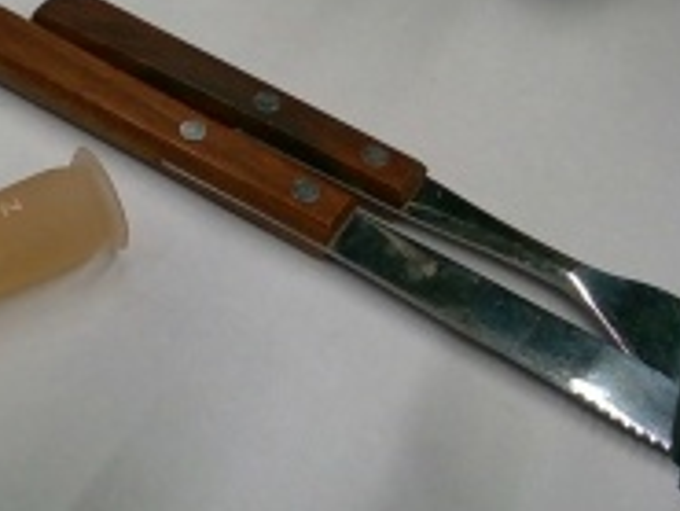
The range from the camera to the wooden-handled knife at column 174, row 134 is 164 mm.
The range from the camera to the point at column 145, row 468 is 130 mm.
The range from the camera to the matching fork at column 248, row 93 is 175 mm.
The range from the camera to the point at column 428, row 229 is 172 mm.
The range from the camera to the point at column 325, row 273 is 162 mm.
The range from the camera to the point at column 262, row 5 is 213 mm.
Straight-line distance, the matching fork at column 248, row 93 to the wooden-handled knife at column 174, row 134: 21 mm.
